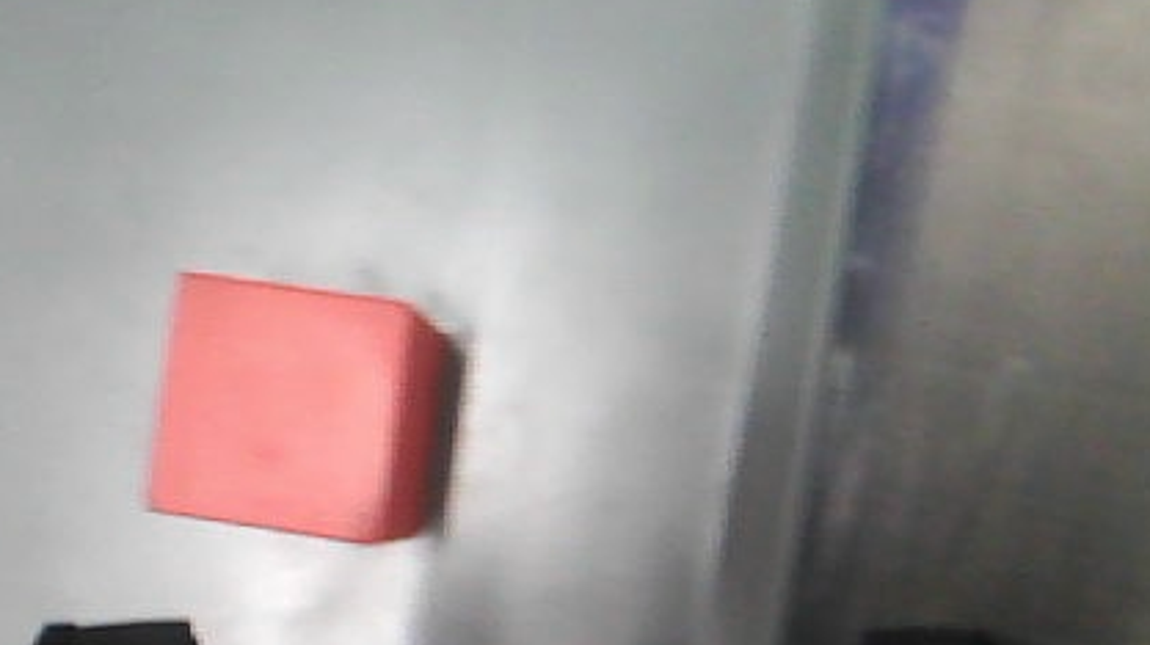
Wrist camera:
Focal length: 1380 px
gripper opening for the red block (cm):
4.4
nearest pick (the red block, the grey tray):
red block
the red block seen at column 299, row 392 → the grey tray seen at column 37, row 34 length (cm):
9.9
